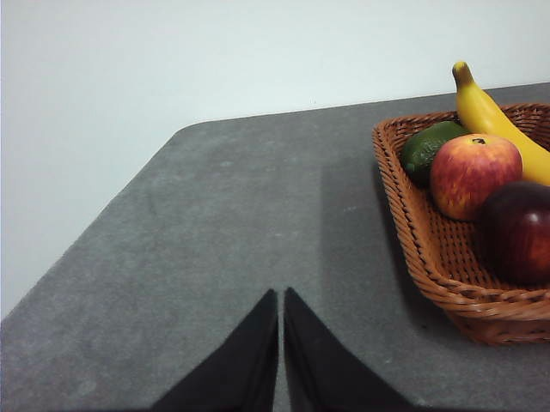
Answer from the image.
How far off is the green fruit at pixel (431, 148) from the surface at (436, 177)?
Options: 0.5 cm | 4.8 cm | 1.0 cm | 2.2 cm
4.8 cm
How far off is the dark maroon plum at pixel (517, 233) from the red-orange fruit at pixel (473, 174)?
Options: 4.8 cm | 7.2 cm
7.2 cm
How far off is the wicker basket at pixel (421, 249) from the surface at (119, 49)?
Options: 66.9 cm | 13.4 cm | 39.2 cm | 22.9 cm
66.9 cm
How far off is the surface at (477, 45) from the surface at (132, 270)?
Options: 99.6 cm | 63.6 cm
63.6 cm
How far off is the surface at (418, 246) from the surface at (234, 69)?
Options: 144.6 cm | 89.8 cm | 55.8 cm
55.8 cm
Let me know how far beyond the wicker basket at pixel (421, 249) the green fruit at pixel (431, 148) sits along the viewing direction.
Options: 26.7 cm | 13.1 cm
13.1 cm
